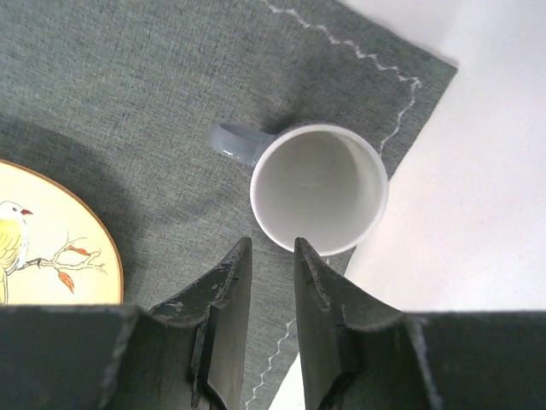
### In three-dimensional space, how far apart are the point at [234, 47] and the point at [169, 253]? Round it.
7 in

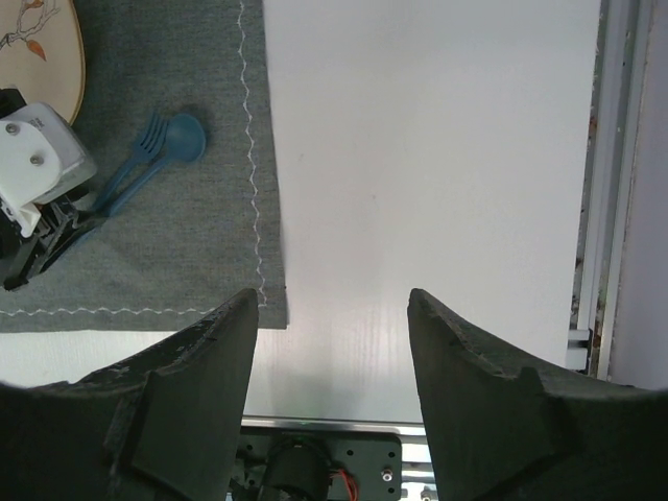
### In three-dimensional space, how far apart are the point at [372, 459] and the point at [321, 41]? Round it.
15 in

